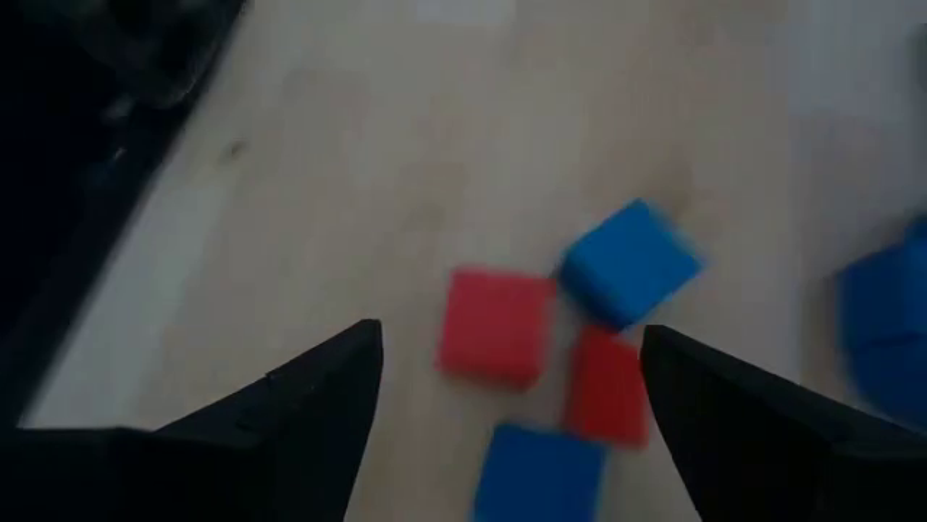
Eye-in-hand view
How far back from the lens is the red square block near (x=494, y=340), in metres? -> ~0.133 metres
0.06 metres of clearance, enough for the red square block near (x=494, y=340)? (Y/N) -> Y
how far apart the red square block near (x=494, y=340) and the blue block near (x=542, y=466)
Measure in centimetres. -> ~3.9 centimetres
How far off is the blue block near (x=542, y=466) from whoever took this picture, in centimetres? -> ~13.4 centimetres
